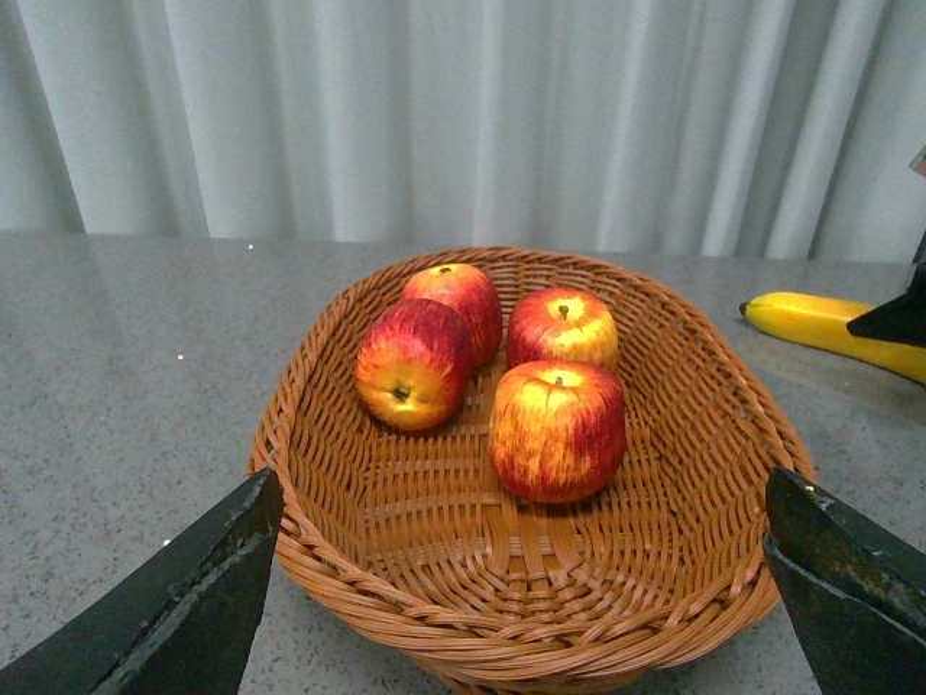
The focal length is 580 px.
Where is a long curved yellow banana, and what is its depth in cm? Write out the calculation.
Position in the image: (808, 319)
Edges: (830, 351), (846, 300)
Size in the image = √((846 − 830)² + (351 − 300)²) = 53 px
Actual size ≈ 4.2 cm
Depth = focal length × actual size / size in the image = 580 × 4.2 / 53 = 46.0 cm
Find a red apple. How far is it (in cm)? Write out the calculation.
Position in the image: (557, 322)
Edges: (510, 325), (617, 331)
Size in the image = √((617 − 510)² + (331 − 325)²) = 107 px
Actual size ≈ 6.4 cm
Depth = focal length × actual size / size in the image = 580 × 6.4 / 107 = 34.7 cm
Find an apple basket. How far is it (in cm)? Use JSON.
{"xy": [507, 594], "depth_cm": 24.5}
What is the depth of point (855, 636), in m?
0.078
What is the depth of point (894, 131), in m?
0.581
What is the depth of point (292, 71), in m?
0.606
